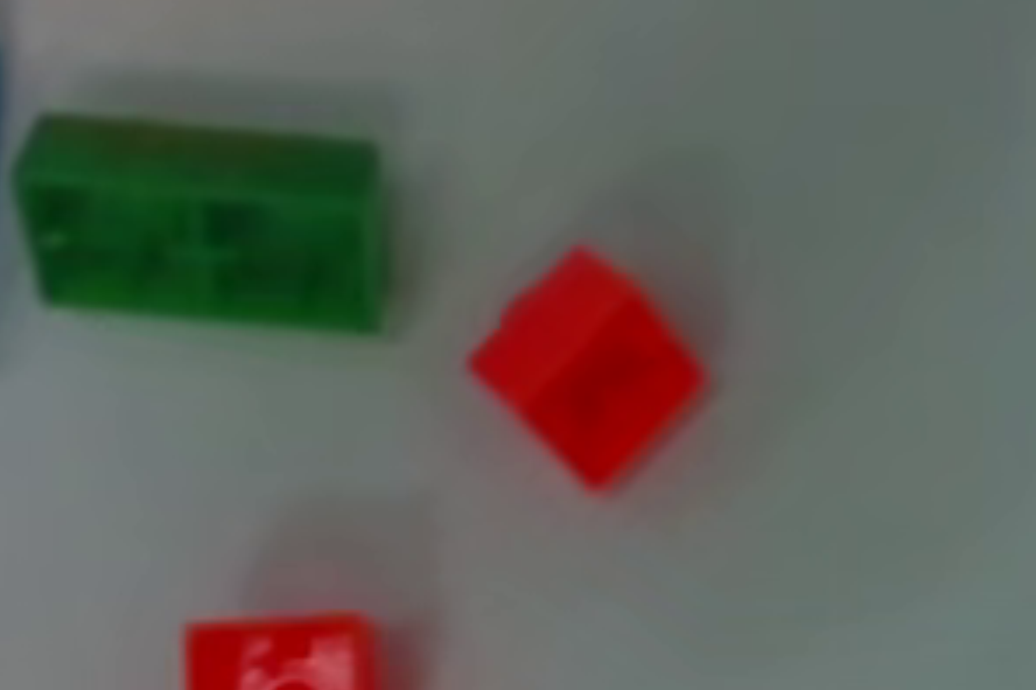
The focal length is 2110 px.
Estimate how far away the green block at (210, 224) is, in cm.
19.1
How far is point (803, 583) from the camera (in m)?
0.201
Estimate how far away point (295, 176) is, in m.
0.193
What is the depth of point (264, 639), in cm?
18.9
